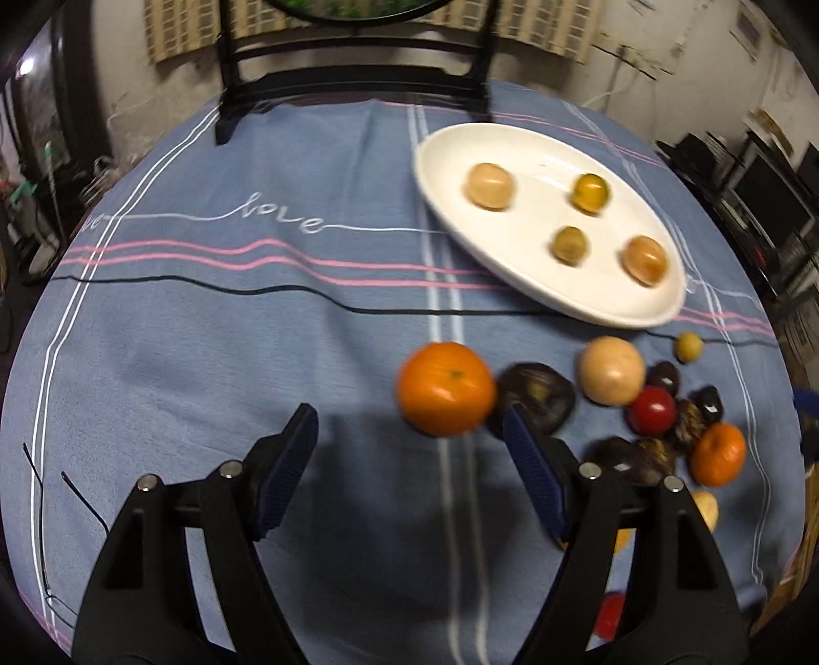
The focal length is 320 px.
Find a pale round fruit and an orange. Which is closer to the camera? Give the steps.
Pale round fruit: at (609, 368), depth ≈ 15.1 cm
Orange: at (445, 389), depth ≈ 13.0 cm
Compare the depths: 13.0 < 15.1
Closer: orange
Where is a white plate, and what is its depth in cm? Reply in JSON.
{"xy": [510, 241], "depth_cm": 21.8}
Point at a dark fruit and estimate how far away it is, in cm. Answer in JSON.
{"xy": [536, 386], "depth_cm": 14.6}
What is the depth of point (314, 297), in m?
0.172
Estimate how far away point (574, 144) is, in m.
0.342
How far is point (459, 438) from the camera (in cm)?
15.0
